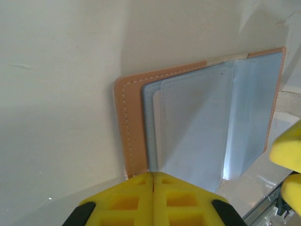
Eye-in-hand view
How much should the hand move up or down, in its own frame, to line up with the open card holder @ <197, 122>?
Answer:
up: 0.022 metres
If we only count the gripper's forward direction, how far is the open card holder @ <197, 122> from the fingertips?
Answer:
0.023 metres
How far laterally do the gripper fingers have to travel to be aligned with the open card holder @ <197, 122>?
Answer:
right: 0.025 metres
